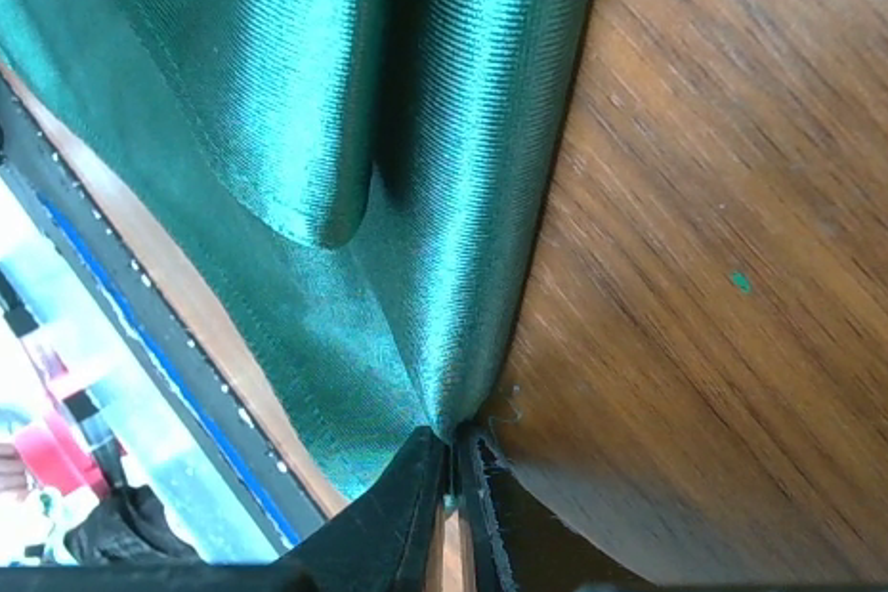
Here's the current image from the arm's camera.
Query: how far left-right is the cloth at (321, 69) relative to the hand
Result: About 0.016 m to the left.
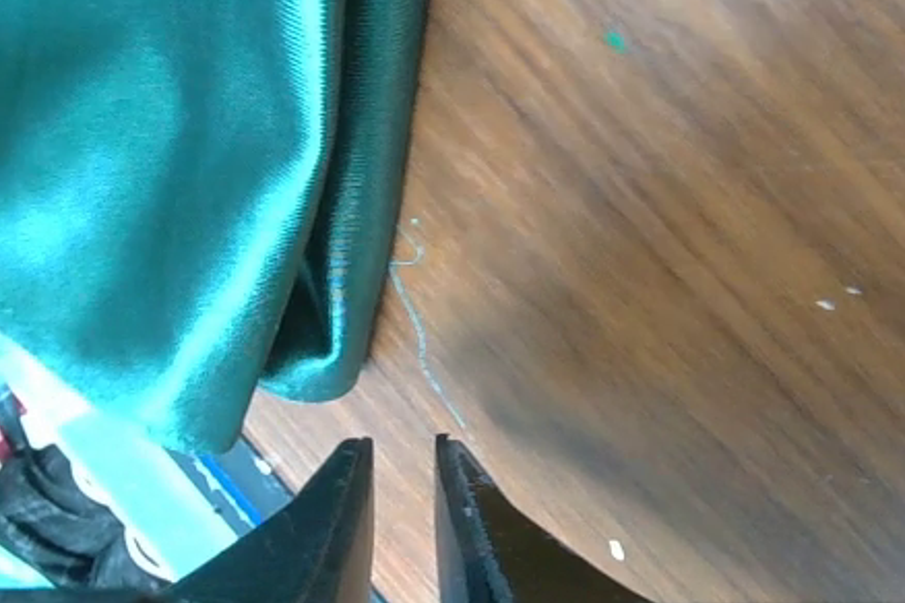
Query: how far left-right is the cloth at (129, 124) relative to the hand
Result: About 0.047 m to the left.
